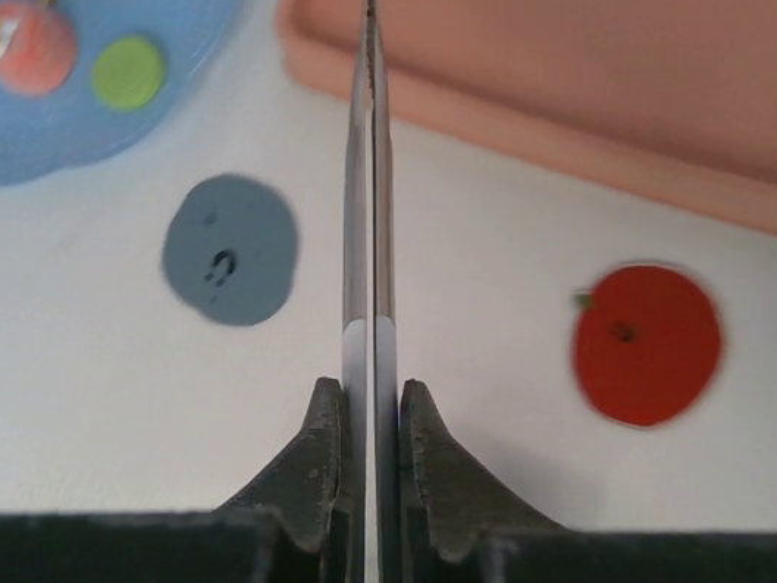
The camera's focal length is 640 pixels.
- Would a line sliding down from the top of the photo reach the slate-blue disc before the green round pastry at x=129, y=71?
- no
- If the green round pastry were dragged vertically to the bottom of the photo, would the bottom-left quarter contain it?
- yes
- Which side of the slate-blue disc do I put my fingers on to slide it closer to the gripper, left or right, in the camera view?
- left
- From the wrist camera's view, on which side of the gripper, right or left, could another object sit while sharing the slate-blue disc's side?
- left
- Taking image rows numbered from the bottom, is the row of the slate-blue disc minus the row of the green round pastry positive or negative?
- negative
